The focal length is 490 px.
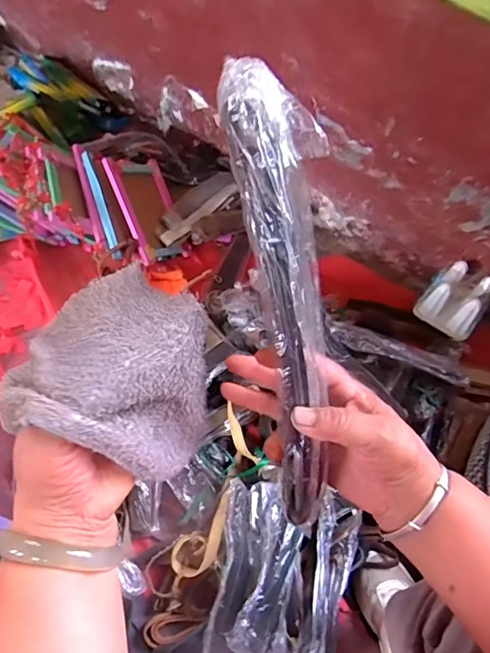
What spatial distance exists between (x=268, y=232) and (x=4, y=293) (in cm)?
94.2

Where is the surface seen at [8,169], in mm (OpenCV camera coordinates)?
(-491, -318, 1032)

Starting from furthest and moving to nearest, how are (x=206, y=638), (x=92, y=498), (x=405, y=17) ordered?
(x=405, y=17)
(x=206, y=638)
(x=92, y=498)

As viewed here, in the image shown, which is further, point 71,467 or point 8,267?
point 8,267

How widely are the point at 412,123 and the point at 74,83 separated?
928 millimetres

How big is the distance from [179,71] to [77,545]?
1219 mm

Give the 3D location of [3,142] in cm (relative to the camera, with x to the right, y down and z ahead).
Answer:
(-51.4, -38.4, 106.5)

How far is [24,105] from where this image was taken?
4.008 ft

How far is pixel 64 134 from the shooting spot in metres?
1.30

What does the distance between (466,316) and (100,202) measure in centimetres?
76.8

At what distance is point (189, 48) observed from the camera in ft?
3.81

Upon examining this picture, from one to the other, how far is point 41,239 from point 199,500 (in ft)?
2.37

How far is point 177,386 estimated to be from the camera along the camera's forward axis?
281 mm

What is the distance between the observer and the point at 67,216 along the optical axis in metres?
0.98

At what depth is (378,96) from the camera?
98.3cm

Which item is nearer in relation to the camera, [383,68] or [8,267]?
[383,68]

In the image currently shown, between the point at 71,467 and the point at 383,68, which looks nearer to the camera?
the point at 71,467

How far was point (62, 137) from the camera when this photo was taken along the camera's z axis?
50.99 inches

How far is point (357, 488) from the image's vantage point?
33.4cm

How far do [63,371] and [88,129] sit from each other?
131.3 cm

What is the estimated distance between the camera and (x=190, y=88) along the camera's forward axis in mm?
1249

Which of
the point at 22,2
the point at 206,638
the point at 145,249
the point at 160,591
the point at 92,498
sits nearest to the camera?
the point at 92,498

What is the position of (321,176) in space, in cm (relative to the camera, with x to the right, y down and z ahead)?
(16.6, -32.5, 115.4)
